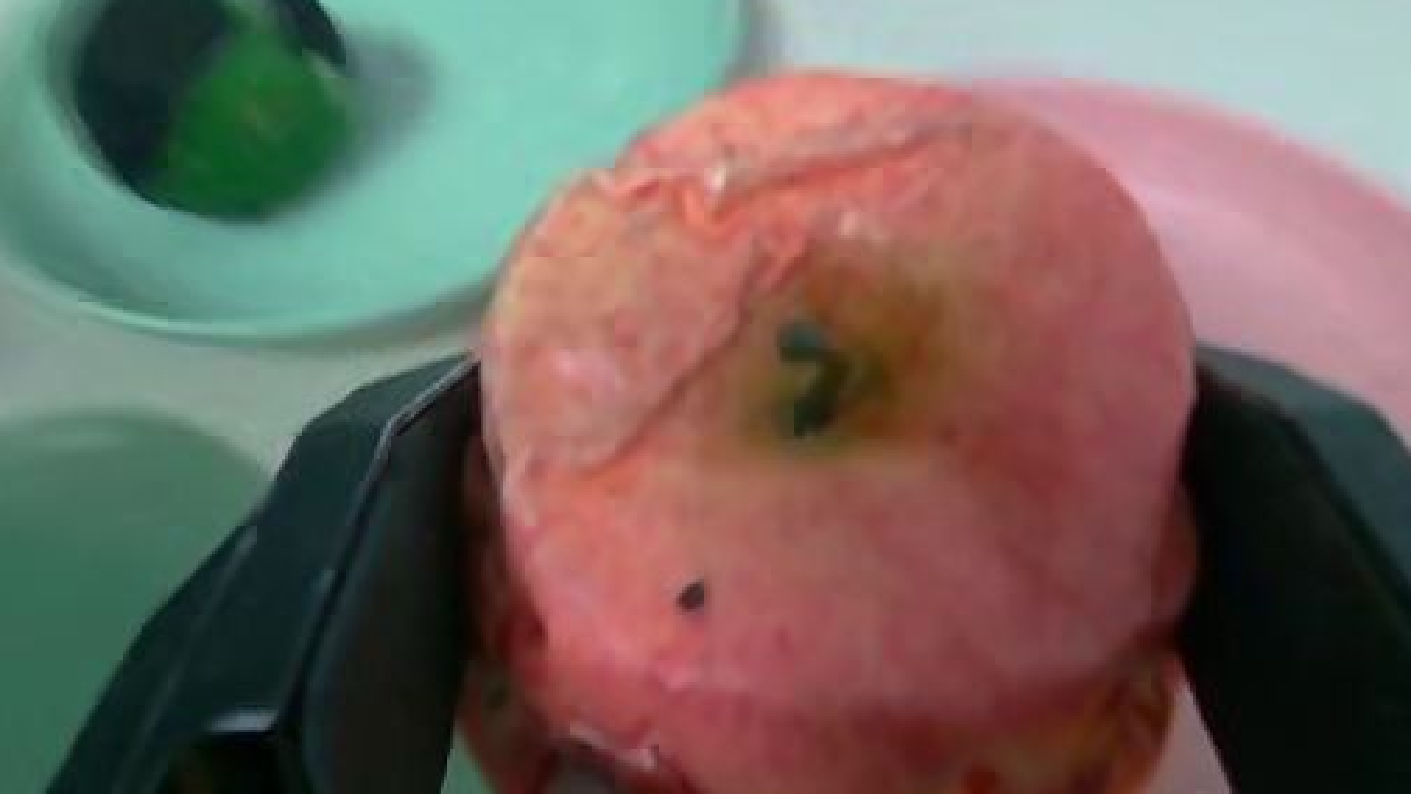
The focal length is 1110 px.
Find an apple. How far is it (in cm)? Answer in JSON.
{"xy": [831, 532], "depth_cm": 7.0}
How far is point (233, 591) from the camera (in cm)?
6.3
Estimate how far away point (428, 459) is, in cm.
7.7
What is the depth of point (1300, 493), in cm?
6.9
